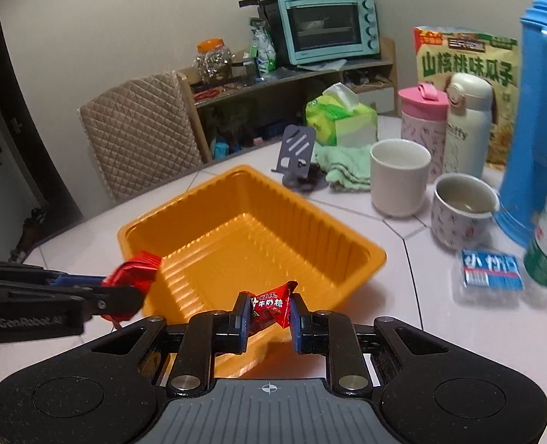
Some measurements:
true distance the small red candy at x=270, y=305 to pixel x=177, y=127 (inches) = 42.2
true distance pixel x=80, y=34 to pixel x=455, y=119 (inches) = 55.4
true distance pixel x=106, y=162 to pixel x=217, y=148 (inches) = 18.3
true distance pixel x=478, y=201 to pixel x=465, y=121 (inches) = 4.1
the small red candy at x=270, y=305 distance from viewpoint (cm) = 13.3
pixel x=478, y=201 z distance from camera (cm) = 29.9
